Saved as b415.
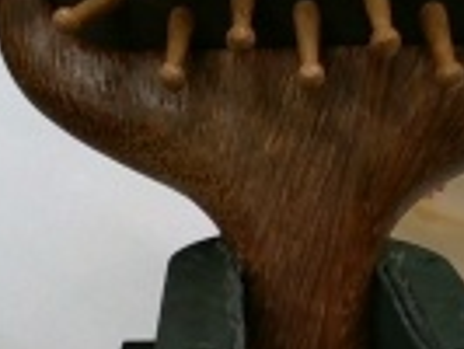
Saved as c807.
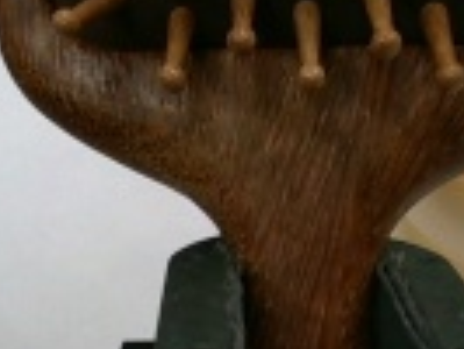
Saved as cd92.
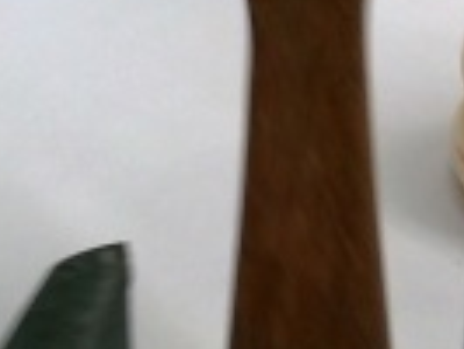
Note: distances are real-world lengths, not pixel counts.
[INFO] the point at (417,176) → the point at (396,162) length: 0.5 in
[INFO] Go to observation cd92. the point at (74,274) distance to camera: 3.9 in
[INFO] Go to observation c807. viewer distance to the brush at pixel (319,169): 3.5 in
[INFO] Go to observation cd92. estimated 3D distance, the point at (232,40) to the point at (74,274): 12.4 in
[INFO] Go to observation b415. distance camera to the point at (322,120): 3.4 in
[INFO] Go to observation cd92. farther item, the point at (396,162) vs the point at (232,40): the point at (232,40)
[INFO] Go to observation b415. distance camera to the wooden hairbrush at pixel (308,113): 3.4 in
